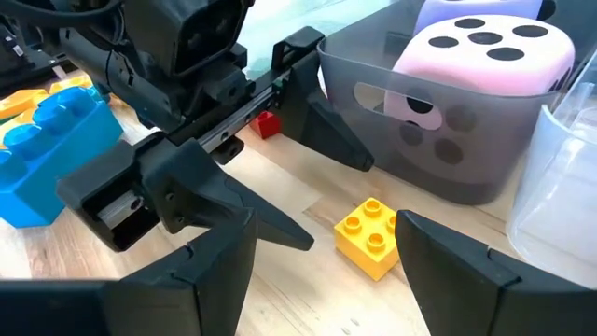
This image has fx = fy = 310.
Input: Say how far the tool tip is from the grey bin at 448,158. Report lengths in m.
Output: 0.102 m.
